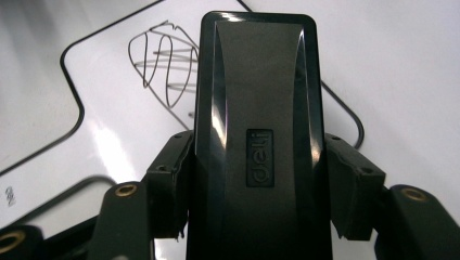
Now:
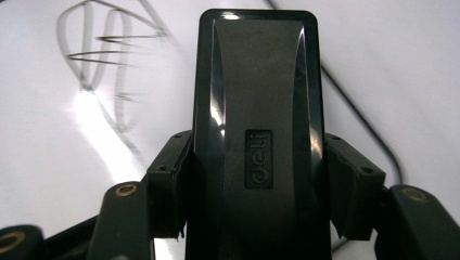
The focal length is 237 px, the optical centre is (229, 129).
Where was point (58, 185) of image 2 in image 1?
[126, 147]
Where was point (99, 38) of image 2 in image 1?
[154, 57]
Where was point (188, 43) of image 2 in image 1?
hidden
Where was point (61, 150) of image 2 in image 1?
[129, 124]
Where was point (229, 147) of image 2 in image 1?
moved
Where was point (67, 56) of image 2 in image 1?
[134, 67]
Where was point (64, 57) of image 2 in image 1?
[132, 67]
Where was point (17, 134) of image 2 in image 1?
[100, 116]
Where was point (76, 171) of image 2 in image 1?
[139, 138]
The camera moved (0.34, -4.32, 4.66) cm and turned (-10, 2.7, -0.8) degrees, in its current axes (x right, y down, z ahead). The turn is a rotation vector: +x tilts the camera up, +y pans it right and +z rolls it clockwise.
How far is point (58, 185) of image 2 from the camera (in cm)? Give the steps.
In image 1: (126, 147)
Lens distortion: small
Without the rotation = (126, 147) rotated by (10, -2.7, 0.8) degrees = (112, 104)
Shift in y = 104 - 185 = -81 px
Pixels from centre = 104 - 129 = -25 px
Depth = (focal length · move down - pixels from centre · move ahead) / shift = (237 · (-4.32) - (-25) · 4.66) / (-81) = (-1023.84 - (-116.5)) / (-81) = -907.34 / (-81) = 11.2 cm
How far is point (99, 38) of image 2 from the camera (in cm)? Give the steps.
In image 1: (154, 57)
Lens distortion: small
Without the rotation = (154, 57) rotated by (10, -2.7, 0.8) degrees = (137, 6)
Shift in x = 137 - 99 = 38 px
Pixels from centre = 137 - 229 = -92 px
Depth = (focal length · move right - pixels from centre · move ahead) / shift = (237 · 0.34 - (-92) · 4.66) / 38 = (80.58 - (-428.72)) / 38 = 509.3 / 38 = 13.4 cm
